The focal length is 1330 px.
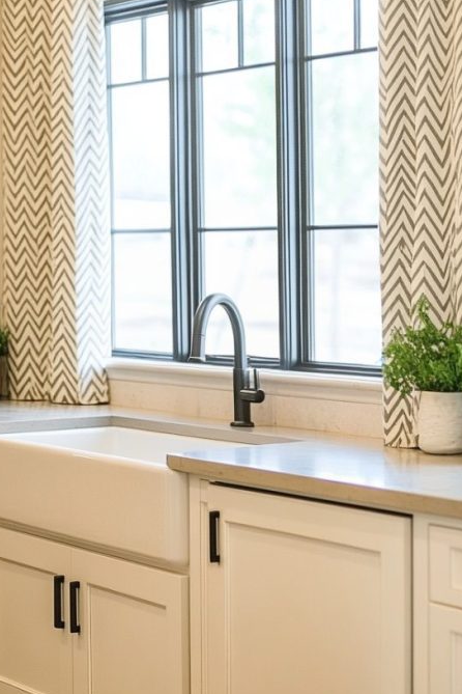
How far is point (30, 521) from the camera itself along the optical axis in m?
3.51

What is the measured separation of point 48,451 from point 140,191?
1189mm

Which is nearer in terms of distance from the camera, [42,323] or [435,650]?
[435,650]

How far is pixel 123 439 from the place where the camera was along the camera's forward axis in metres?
3.96

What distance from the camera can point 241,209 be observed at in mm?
3979

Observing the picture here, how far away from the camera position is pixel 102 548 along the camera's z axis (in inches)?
130

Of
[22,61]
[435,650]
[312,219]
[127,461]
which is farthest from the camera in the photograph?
[22,61]

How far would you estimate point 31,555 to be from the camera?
11.6 feet

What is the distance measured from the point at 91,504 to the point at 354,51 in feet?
4.60

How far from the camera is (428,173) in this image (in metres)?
3.18

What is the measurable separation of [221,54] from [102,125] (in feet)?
1.60

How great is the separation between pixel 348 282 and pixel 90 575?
1.06m

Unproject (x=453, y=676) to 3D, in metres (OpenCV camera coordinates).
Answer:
(0.41, 0.60, 2.47)

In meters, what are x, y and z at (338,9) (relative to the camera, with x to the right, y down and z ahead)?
(0.30, -0.93, 3.64)

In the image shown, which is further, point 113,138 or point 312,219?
point 113,138

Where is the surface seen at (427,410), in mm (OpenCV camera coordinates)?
(451, 145, 3074)

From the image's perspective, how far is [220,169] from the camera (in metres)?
4.05

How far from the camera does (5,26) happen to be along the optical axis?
4.47 meters

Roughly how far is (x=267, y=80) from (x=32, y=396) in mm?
1331

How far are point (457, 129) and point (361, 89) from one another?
1.85 feet

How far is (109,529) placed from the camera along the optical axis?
3217 mm

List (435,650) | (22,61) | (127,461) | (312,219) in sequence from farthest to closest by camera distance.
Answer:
(22,61), (312,219), (127,461), (435,650)

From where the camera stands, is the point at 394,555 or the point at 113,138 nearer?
the point at 394,555
